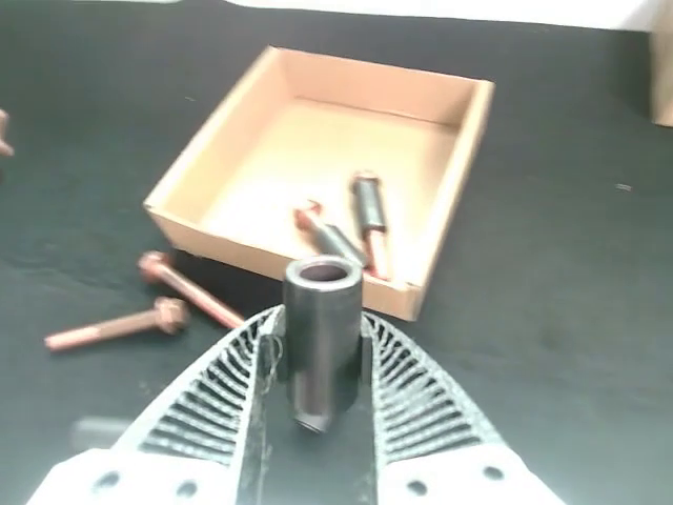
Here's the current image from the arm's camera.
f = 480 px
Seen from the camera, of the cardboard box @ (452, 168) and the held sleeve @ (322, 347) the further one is the cardboard box.
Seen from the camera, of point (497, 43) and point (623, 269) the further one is point (497, 43).
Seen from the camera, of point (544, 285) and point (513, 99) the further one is point (513, 99).
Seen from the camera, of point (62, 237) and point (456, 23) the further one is point (456, 23).
